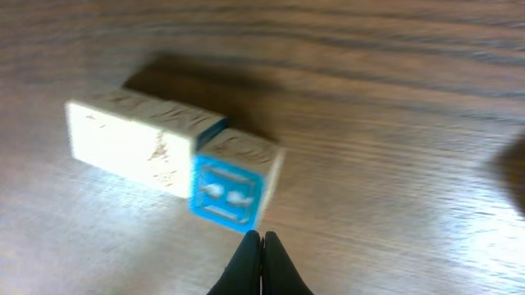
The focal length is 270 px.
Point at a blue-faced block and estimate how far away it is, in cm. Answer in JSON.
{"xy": [238, 162], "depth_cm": 10.3}
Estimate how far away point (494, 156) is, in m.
0.099
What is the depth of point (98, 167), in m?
0.165
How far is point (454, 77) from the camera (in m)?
0.093
